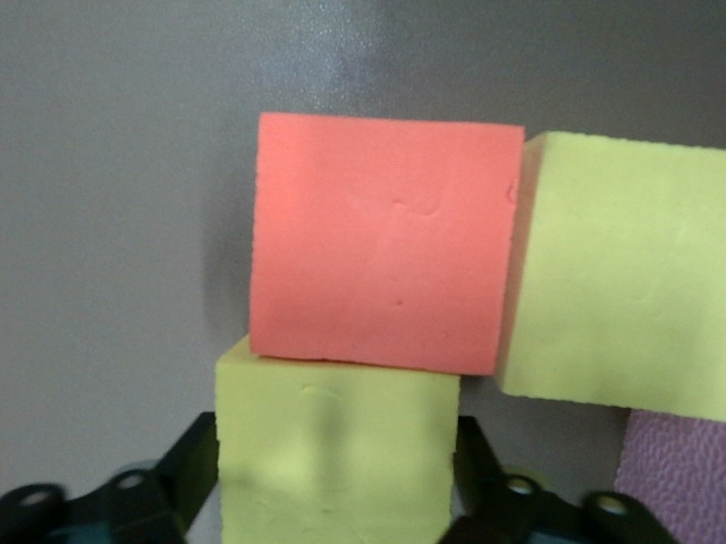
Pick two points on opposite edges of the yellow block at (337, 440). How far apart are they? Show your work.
True span ~ 6.3 cm
Edge pixels: (218, 440), (454, 440)
Apparent span = 454 - 218 = 236 px
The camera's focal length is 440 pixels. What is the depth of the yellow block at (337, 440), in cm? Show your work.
Depth = focal length * true span / apparent span = 440 * 6.3 / 236 = 11.7 cm
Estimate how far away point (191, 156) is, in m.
0.160
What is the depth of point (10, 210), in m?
0.168
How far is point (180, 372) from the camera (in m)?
0.173
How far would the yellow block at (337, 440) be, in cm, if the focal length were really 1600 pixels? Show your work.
Depth = focal length * true span / apparent span = 1600 * 6.3 / 236 = 42.7 cm
